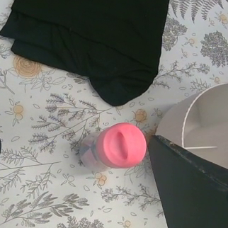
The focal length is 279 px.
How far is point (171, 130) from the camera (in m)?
0.320
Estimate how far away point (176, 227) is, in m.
0.111
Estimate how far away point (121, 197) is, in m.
0.365
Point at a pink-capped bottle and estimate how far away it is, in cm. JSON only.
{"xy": [122, 146], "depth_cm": 25.0}
